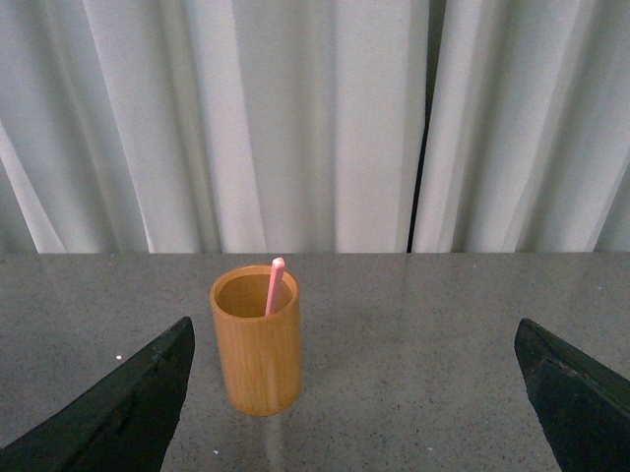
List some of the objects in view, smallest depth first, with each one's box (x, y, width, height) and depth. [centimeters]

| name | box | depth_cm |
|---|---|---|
| pink stick | [265, 258, 20, 59] | 27.0 |
| orange cup | [210, 266, 91, 150] | 34.8 |
| white curtain | [0, 0, 630, 253] | 56.3 |

